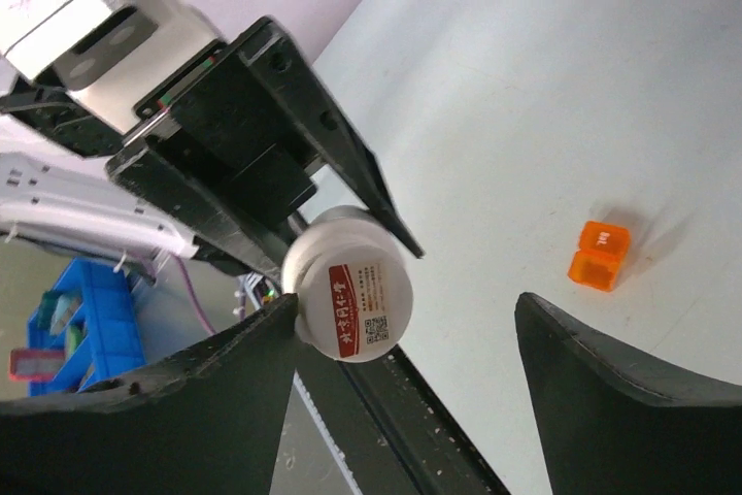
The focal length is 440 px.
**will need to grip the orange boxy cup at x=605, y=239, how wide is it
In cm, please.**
Best guess: 3.7 centimeters.

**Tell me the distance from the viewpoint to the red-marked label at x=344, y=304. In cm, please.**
Estimated at 14.8 centimeters.

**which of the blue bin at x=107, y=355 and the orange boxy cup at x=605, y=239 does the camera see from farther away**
The blue bin, it's more distant.

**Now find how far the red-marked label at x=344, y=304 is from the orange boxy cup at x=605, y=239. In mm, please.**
I get 317 millimeters.

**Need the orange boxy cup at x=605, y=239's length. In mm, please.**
It comes to about 58 millimeters.

